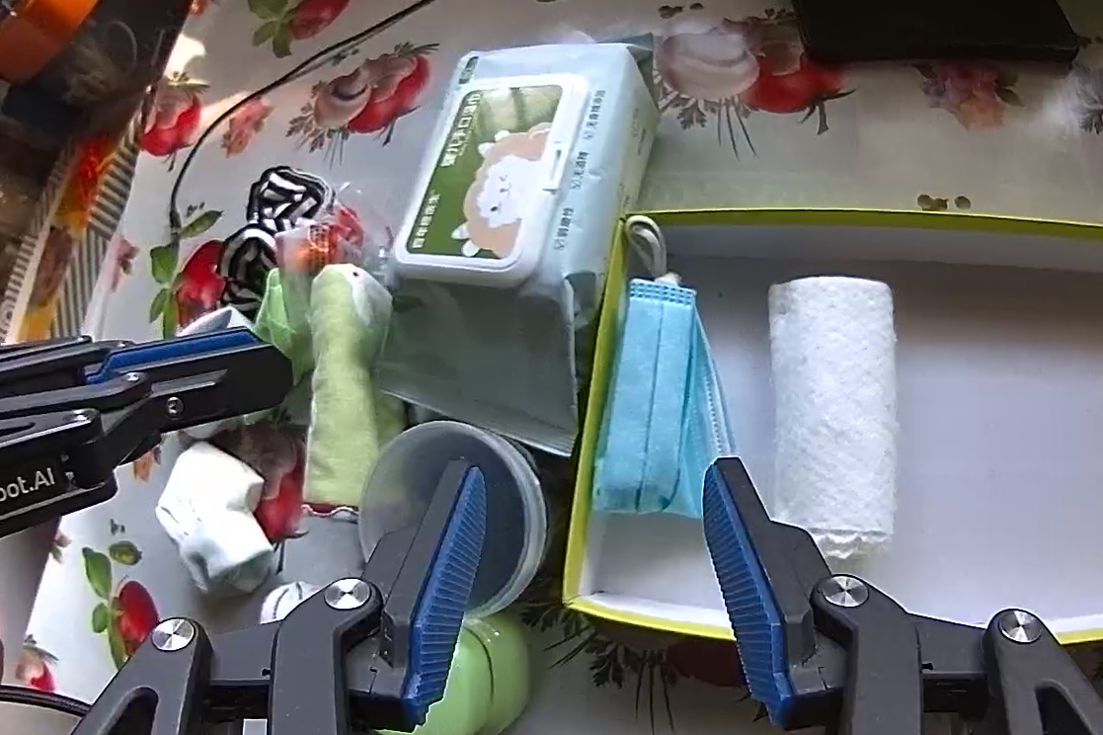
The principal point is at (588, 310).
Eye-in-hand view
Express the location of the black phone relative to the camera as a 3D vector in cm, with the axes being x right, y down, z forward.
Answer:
(18.0, -16.1, 25.7)
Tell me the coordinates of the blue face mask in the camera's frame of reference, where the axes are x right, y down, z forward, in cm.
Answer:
(2.2, 2.5, 21.1)
